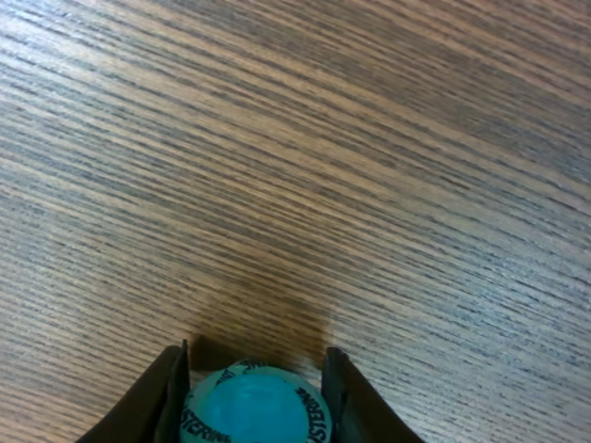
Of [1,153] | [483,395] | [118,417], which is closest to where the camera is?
[118,417]

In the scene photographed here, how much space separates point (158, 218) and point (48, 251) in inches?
1.15

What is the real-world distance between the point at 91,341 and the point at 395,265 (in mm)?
80

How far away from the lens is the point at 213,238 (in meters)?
0.094

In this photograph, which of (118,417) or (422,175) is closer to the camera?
(118,417)

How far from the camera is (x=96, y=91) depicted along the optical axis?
3.28 inches

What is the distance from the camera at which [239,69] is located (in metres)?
0.084

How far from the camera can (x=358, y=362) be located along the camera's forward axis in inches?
4.12

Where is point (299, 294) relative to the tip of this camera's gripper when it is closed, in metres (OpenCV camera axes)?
(0.011, -0.017, 0.004)

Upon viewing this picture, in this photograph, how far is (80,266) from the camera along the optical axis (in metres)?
0.094

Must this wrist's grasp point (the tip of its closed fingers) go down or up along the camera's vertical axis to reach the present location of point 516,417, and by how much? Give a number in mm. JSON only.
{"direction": "down", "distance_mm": 18}

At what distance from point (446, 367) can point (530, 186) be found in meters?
0.049

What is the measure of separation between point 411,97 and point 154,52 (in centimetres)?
5.6

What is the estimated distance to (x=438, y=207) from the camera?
3.74 inches

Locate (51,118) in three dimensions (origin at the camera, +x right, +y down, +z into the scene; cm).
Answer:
(-5.5, -2.3, 8.4)

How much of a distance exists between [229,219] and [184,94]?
0.098ft

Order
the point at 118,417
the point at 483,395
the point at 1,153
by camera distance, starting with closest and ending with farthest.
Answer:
the point at 118,417
the point at 1,153
the point at 483,395

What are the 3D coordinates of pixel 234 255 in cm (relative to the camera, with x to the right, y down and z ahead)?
(-1.5, 0.8, 9.5)

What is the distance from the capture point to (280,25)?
82mm

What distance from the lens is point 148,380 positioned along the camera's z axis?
72mm

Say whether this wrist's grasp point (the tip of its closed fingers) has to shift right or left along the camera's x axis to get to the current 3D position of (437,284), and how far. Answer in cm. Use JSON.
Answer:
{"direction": "right", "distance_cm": 4.4}

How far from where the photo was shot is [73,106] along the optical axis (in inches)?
3.30

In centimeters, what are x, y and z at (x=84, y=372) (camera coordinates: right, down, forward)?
(-5.7, 4.0, 10.1)

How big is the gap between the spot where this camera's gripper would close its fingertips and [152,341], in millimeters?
28

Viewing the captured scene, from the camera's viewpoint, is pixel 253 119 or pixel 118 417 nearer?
pixel 118 417

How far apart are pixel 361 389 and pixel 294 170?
47 mm

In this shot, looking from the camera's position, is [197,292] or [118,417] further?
[197,292]
